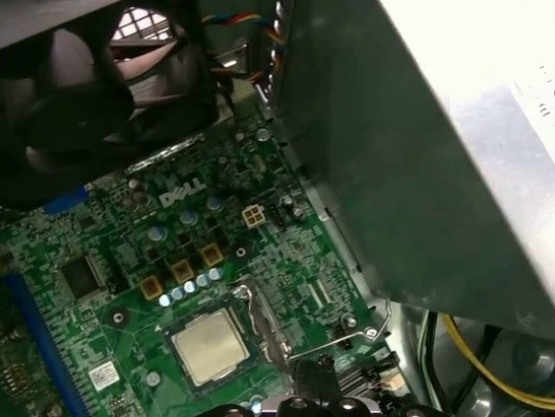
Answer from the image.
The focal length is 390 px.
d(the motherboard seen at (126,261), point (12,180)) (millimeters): 82
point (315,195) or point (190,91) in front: point (190,91)
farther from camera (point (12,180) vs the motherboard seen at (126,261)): motherboard seen at (126,261)
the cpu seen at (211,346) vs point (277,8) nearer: point (277,8)
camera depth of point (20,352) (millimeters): 184
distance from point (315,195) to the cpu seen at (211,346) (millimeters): 107
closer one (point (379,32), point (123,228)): point (379,32)
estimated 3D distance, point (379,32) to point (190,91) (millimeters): 83
